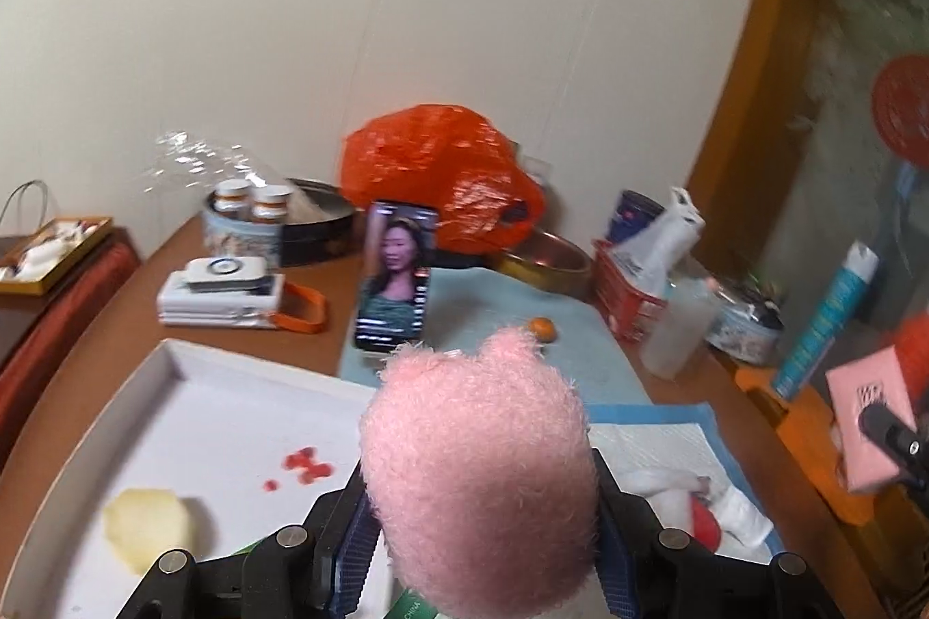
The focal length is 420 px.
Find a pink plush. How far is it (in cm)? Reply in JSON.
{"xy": [476, 455], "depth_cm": 8.5}
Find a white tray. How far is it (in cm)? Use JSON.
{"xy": [206, 424], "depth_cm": 30.9}
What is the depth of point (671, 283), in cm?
61.0
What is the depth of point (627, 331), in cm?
64.2
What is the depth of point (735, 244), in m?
0.887
